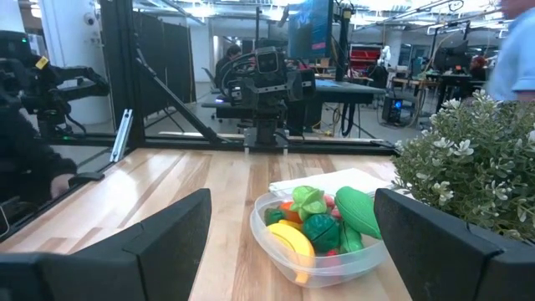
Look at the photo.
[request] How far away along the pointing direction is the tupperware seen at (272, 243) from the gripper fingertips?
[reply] ~0.171 meters.
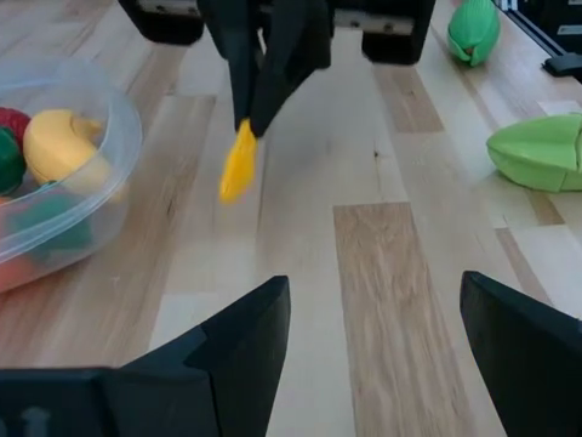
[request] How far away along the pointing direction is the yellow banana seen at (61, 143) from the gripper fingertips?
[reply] ~0.127 meters.
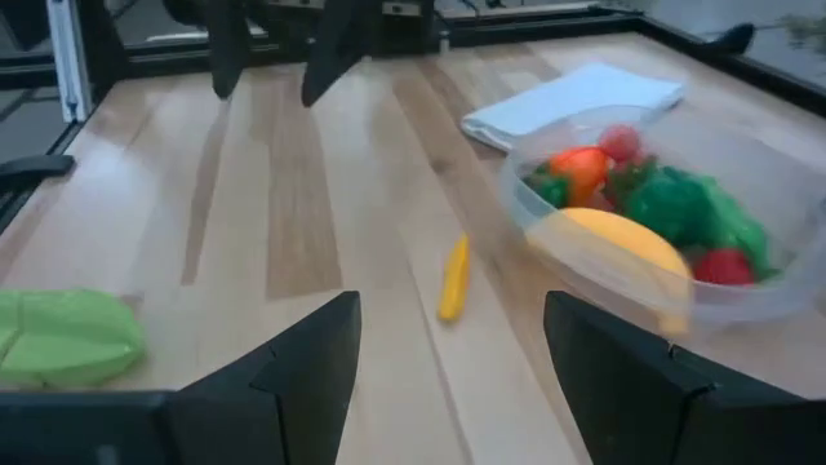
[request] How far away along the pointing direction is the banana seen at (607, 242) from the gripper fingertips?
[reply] ~0.101 meters.
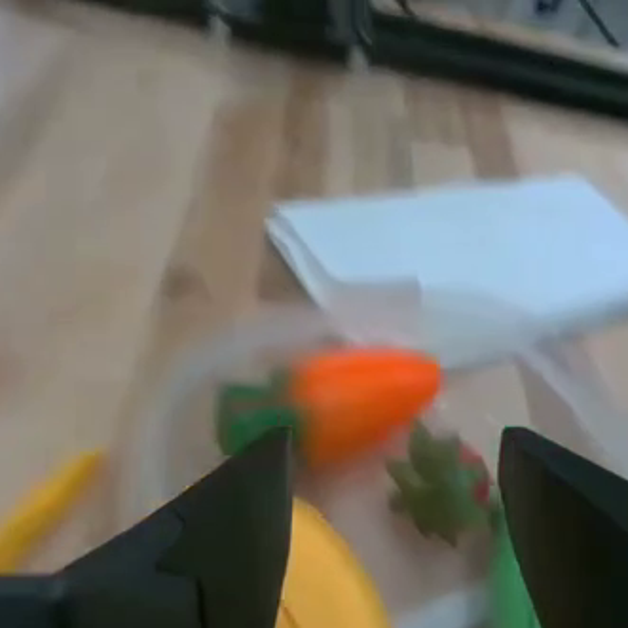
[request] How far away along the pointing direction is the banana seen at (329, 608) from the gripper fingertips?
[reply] ~0.034 meters.
